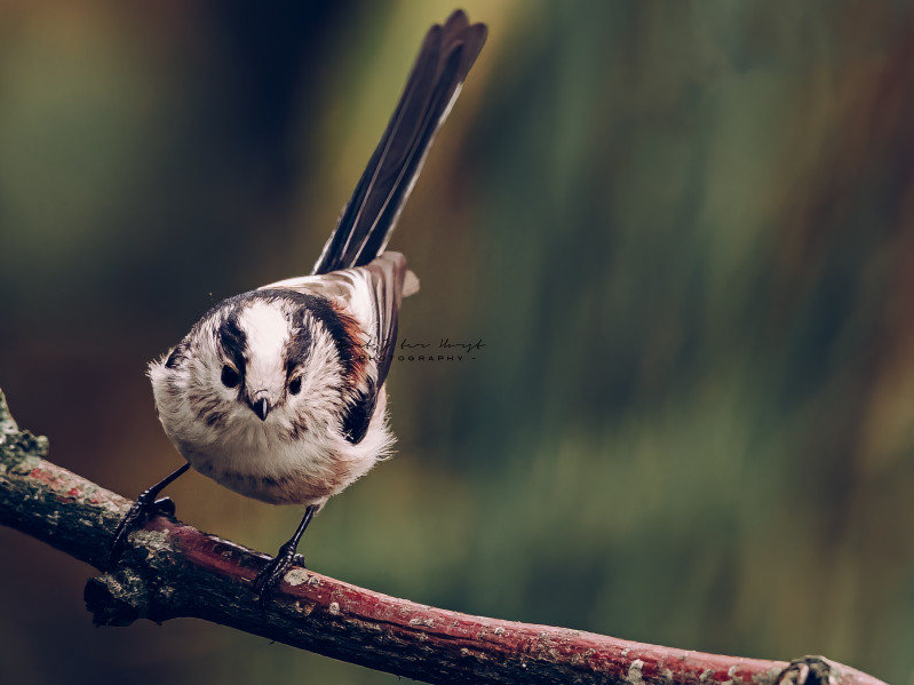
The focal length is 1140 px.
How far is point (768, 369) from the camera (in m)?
0.25
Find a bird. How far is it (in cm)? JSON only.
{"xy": [309, 337], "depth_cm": 22.4}
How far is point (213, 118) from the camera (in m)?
0.25
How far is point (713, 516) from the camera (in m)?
0.25
